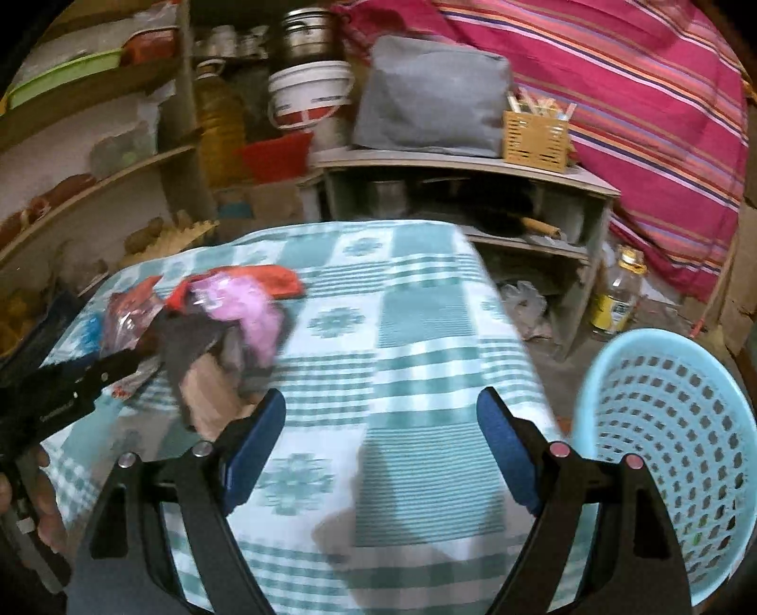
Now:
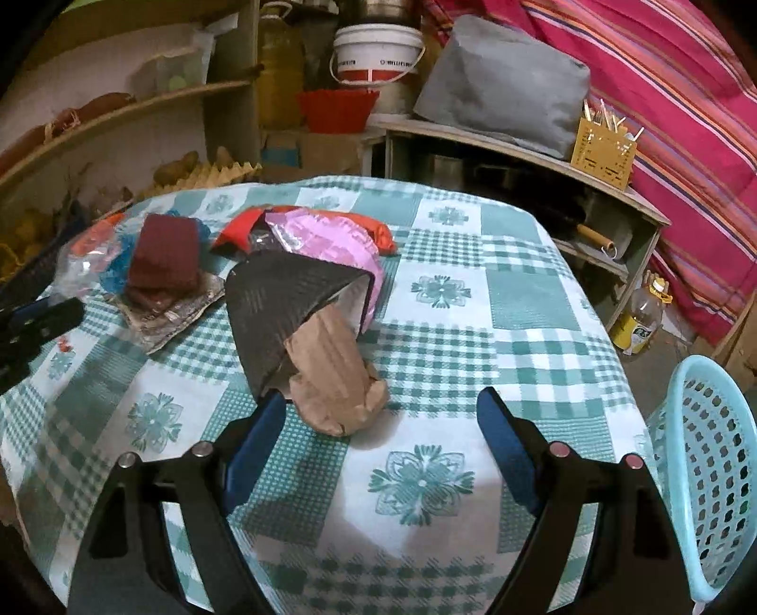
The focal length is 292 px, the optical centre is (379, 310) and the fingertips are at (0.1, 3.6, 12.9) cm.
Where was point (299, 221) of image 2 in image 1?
[217, 284]
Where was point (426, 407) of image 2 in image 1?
[304, 423]
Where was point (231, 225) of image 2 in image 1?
[174, 293]
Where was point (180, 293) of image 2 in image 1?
[142, 354]
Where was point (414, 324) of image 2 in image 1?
[305, 356]
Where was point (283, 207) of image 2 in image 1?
[216, 270]
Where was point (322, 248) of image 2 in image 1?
[232, 305]
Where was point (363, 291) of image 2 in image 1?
[237, 338]
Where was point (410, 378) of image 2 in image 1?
[294, 401]
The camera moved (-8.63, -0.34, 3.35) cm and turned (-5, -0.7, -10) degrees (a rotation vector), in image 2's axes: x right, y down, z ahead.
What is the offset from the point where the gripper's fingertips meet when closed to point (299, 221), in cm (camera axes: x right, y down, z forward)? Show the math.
Same point in image 1: (217, 284)
Lens distortion: too large to triangulate
Depth ~ 23.1 cm
Right of the camera ~ -6.8 cm
Down from the camera ~ -7.5 cm
Offset = (right, down, depth) - fingertips = (-6.8, -7.5, 23.1) - (0.1, 3.6, 12.9) = (-6.9, -11.1, 10.2) cm
If I closed now, would that point be between the fingertips? no
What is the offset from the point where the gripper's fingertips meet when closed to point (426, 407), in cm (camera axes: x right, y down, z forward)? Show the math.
Same point in image 1: (304, 423)
Lens distortion: too large to triangulate
Depth ~ 15.5 cm
Right of the camera ~ 2.6 cm
Down from the camera ~ 5.4 cm
Offset = (right, down, depth) - fingertips = (2.6, 5.4, 15.5) - (0.1, 3.6, 12.9) = (2.5, 1.8, 2.6) cm
If I closed now, would that point be between the fingertips? no
